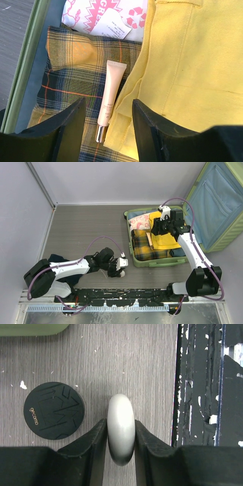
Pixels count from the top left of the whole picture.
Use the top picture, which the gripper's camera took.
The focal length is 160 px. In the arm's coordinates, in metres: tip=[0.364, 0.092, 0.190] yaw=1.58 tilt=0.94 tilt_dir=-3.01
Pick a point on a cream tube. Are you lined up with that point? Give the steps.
Cream tube: at (111, 93)
Where the gripper would land if lowered vertically: (117, 98)
Gap right in the image ≈ -0.012 m
Gap up in the image ≈ 0.007 m
Image right, in the arm's axes = (cos(yaw), sin(yaw)) = (cos(1.58), sin(1.58)) = (-0.009, 1.000)
Image up, in the arm's axes = (-sin(yaw), cos(yaw)) = (-1.000, -0.009)
Move = gap right × image right + gap up × image up = -0.012 × (-0.009, 1.000) + 0.007 × (-1.000, -0.009) = (-0.007, -0.012) m
Target = tip + move = (0.364, 0.092) + (-0.007, -0.012) = (0.357, 0.080) m
Distance to move = √((-0.007)² + (-0.012)²) = 0.014 m
Lined up (within 0.02 m)? 0.014 < 0.02, so yes
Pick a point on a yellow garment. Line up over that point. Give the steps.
Yellow garment: at (186, 64)
Where the gripper would land if lowered vertically: (117, 98)
Gap right in the image ≈ 0.088 m
Gap up in the image ≈ 0.043 m
Image right, in the arm's axes = (cos(yaw), sin(yaw)) = (cos(1.58), sin(1.58)) = (-0.009, 1.000)
Image up, in the arm's axes = (-sin(yaw), cos(yaw)) = (-1.000, -0.009)
Move = gap right × image right + gap up × image up = 0.088 × (-0.009, 1.000) + 0.043 × (-1.000, -0.009) = (-0.044, 0.088) m
Target = tip + move = (0.364, 0.092) + (-0.044, 0.088) = (0.320, 0.180) m
Distance to move = √((-0.044)² + 0.088²) = 0.098 m
Lined up already (within 0.02 m)? 0.098 ≥ 0.02, so no
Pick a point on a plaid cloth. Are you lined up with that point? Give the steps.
Plaid cloth: at (72, 72)
Where the gripper would land if lowered vertically: (117, 98)
Gap right in the image ≈ -0.070 m
Gap up in the image ≈ 0.037 m
Image right, in the arm's axes = (cos(yaw), sin(yaw)) = (cos(1.58), sin(1.58)) = (-0.009, 1.000)
Image up, in the arm's axes = (-sin(yaw), cos(yaw)) = (-1.000, -0.009)
Move = gap right × image right + gap up × image up = -0.070 × (-0.009, 1.000) + 0.037 × (-1.000, -0.009) = (-0.036, -0.070) m
Target = tip + move = (0.364, 0.092) + (-0.036, -0.070) = (0.328, 0.022) m
Distance to move = √((-0.036)² + (-0.070)²) = 0.079 m
Lined up (within 0.02 m)? 0.079 ≥ 0.02, so no
